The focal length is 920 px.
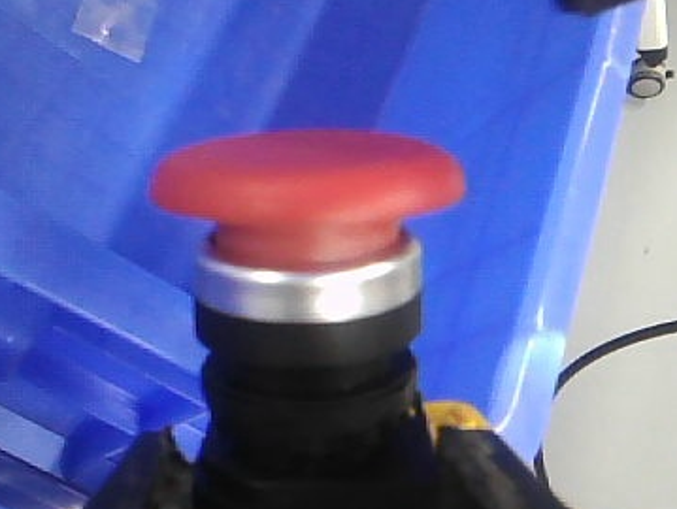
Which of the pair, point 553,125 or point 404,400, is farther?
point 553,125

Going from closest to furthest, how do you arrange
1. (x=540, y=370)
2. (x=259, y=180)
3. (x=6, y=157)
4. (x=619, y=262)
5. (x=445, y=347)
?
1. (x=259, y=180)
2. (x=540, y=370)
3. (x=445, y=347)
4. (x=6, y=157)
5. (x=619, y=262)

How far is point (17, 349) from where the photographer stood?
189 mm

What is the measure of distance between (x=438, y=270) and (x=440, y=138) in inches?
3.29

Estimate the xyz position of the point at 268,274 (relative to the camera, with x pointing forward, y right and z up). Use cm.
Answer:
(10.2, -0.8, -0.2)

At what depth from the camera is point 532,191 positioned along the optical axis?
259 millimetres

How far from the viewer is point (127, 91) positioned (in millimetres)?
383

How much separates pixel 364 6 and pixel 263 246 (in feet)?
1.255

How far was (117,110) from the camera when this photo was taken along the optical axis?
378 mm

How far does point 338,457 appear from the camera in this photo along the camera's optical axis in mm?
111

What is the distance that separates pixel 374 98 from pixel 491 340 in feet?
0.766

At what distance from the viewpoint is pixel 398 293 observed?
0.110 m

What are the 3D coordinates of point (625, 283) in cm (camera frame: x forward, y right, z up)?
(156.1, 47.7, -4.9)

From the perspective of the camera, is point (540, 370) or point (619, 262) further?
point (619, 262)

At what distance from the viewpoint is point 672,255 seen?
162.6 cm

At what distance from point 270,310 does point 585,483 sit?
137.0cm

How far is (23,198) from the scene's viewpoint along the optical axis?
1.132 ft

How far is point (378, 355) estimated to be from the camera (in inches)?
4.35

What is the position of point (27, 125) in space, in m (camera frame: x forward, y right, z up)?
(0.356, -0.120, 0.050)

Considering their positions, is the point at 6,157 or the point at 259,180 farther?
the point at 6,157

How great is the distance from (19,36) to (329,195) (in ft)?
1.009

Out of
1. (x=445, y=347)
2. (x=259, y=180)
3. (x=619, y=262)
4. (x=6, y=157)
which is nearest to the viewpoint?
(x=259, y=180)

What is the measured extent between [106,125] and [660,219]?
4.706ft
